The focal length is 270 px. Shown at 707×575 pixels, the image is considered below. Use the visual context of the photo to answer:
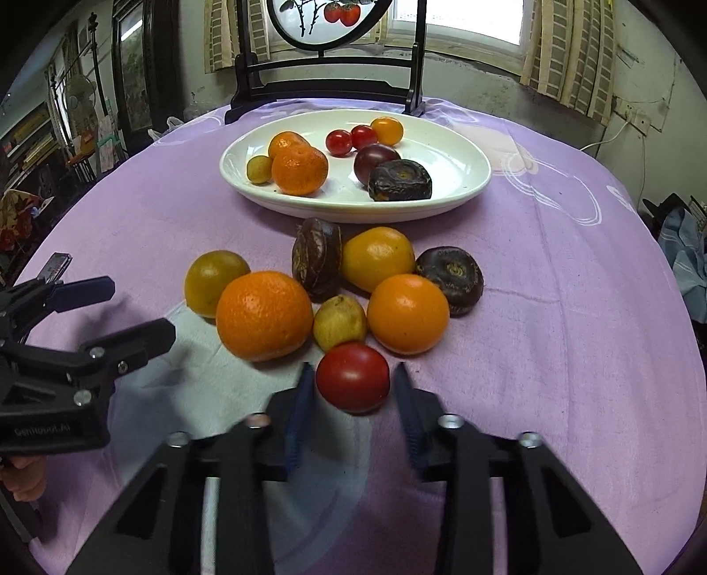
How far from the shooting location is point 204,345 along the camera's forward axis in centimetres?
13.5

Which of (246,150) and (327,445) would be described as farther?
(246,150)

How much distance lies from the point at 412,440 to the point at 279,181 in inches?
7.61

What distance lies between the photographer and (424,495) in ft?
0.30

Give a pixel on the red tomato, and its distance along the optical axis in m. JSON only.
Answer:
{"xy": [352, 377], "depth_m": 0.103}

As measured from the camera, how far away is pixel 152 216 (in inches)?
8.39

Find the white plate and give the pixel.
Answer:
[442, 195]

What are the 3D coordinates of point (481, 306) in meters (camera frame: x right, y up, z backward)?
(0.077, -0.003, -0.153)

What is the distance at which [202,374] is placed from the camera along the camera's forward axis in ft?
0.41

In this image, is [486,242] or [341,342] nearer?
[341,342]

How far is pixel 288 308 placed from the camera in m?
0.11

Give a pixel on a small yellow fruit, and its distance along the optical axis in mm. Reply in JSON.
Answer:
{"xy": [339, 322], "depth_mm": 118}

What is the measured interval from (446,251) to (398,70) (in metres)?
1.03

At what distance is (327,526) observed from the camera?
0.278 ft

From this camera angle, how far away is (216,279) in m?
0.13

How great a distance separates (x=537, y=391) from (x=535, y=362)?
18 millimetres

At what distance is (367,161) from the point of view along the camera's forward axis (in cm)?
19.2

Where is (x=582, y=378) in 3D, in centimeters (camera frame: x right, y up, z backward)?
(14.0, -4.7, -11.9)

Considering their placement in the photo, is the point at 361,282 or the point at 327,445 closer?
the point at 327,445

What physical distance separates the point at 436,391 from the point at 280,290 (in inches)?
3.38
